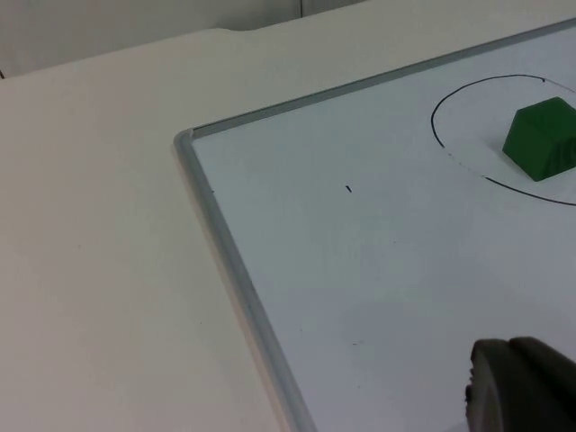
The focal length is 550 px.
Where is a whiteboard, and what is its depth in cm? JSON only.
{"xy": [384, 236], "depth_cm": 48.3}
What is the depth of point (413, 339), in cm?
41.6
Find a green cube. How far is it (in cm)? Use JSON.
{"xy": [541, 141], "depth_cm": 49.2}
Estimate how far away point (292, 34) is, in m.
0.714
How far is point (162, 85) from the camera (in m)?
0.651
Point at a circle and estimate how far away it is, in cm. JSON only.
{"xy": [471, 121], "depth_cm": 58.0}
